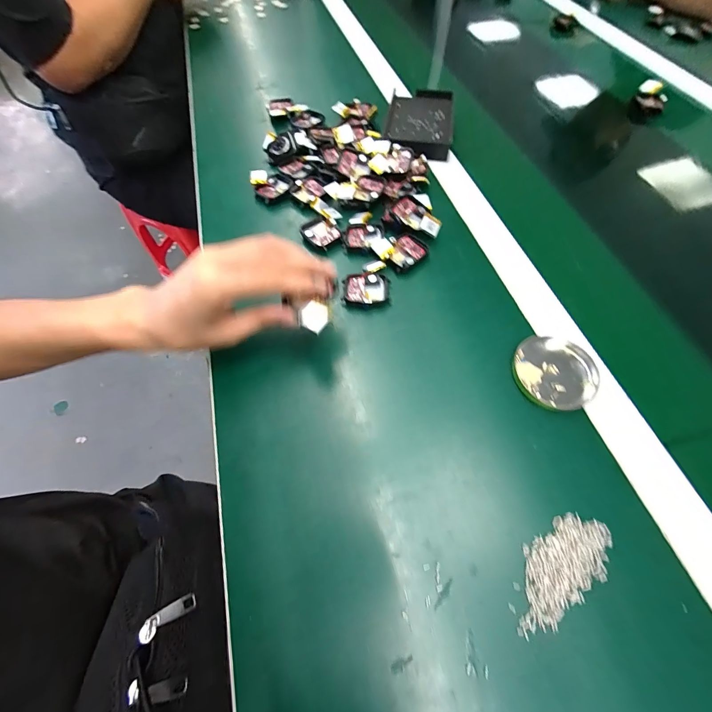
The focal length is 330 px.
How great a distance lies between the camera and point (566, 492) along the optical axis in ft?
0.787

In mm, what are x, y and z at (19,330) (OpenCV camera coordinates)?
(-257, -20, 250)

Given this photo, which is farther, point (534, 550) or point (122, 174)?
point (122, 174)

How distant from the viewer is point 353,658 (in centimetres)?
20.3

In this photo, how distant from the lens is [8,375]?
0.942ft

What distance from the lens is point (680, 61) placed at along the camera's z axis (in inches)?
24.78

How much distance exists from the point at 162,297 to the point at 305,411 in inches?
5.60

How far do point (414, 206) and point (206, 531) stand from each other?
401 mm

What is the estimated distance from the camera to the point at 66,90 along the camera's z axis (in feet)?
1.818

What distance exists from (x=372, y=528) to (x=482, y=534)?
3.05 inches

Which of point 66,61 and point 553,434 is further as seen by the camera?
point 66,61

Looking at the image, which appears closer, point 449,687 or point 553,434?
point 449,687

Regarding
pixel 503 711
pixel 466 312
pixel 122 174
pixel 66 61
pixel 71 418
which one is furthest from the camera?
pixel 71 418

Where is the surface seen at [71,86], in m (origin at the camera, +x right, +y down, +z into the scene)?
(-0.478, -0.453, 0.550)

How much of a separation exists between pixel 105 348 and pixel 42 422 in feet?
3.772

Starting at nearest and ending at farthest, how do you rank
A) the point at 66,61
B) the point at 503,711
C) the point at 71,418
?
the point at 503,711 → the point at 66,61 → the point at 71,418

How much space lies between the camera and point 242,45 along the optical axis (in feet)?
2.100

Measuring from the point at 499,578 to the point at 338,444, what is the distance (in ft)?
0.465

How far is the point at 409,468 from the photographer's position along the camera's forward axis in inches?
10.21

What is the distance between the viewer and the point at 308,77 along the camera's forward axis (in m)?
0.579

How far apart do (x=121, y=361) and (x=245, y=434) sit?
1090 mm

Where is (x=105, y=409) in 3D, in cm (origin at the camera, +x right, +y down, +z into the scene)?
(-80.7, 17.2, 105.4)

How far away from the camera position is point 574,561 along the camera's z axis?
0.716 ft
